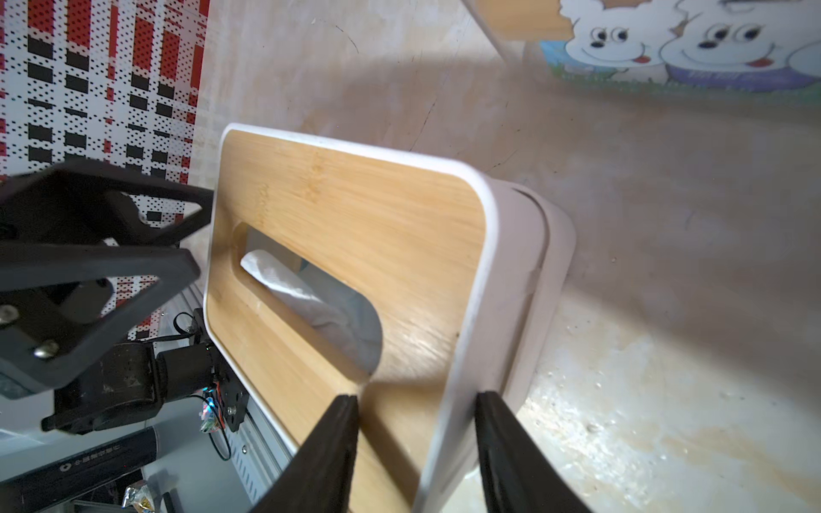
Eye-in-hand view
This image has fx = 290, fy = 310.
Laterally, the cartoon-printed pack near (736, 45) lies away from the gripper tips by 10 cm right.
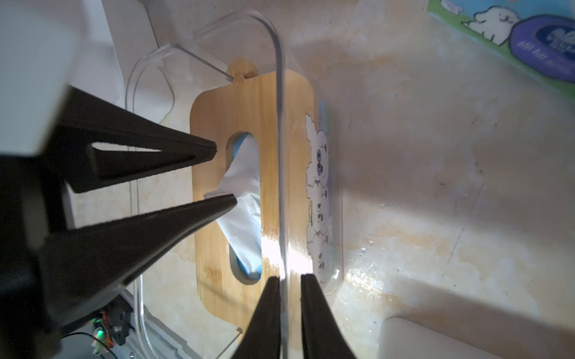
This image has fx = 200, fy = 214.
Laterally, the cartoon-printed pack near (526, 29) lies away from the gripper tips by 11 cm right.
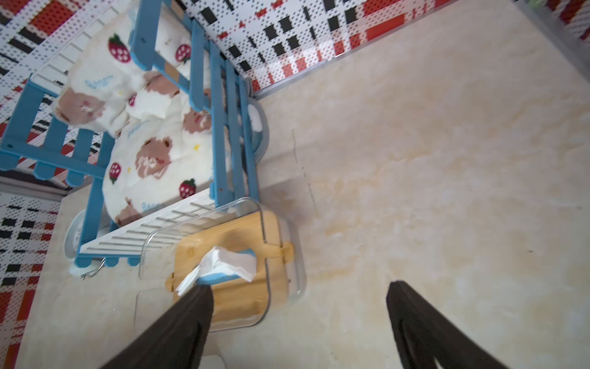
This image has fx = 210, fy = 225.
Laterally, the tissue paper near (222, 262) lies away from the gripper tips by 8 cm left.
